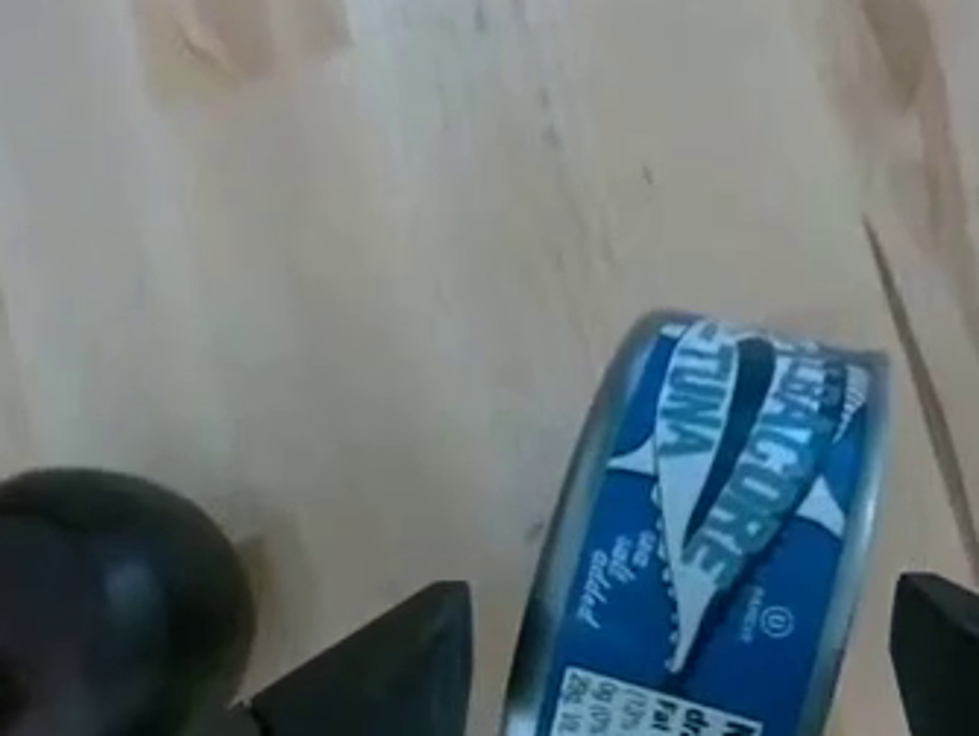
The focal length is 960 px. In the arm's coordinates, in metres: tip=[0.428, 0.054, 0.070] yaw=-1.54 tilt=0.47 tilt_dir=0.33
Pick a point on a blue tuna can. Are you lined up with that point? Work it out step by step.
Blue tuna can: at (699, 628)
Spot straight below the gripper: (706, 629)
Offset right in the image ≈ 0.000 m
Offset up in the image ≈ 0.001 m
Image right, in the arm's axes = (cos(yaw), sin(yaw)) = (cos(-1.54), sin(-1.54)) = (0.031, -1.000)
Image up, in the arm's axes = (-sin(yaw), cos(yaw)) = (1.000, 0.031)
Move = offset right × image right + offset up × image up = 0.000 × (0.031, -1.000) + 0.001 × (1.000, 0.031) = (0.001, 0.000) m
New position = tip + move = (0.428, 0.054) + (0.001, 0.000) = (0.429, 0.054) m
Length of the move = √(0.001² + 0.000²) = 0.001 m
Lined up (within 0.02 m)? 0.001 < 0.02, so yes
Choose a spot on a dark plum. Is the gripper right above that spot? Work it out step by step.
Dark plum: at (57, 628)
Spot straight below the gripper: (706, 629)
Offset right in the image ≈ -0.101 m
Offset up in the image ≈ -0.003 m
Image right, in the arm's axes = (cos(yaw), sin(yaw)) = (cos(-1.54), sin(-1.54)) = (0.031, -1.000)
Image up, in the arm's axes = (-sin(yaw), cos(yaw)) = (1.000, 0.031)
Move = offset right × image right + offset up × image up = -0.101 × (0.031, -1.000) + (-0.003) × (1.000, 0.031) = (-0.006, 0.101) m
New position = tip + move = (0.428, 0.054) + (-0.006, 0.101) = (0.422, 0.155) m
Length of the move = √((-0.006)² + 0.101²) = 0.101 m
Lined up (within 0.02 m)? 0.101 ≥ 0.02, so no
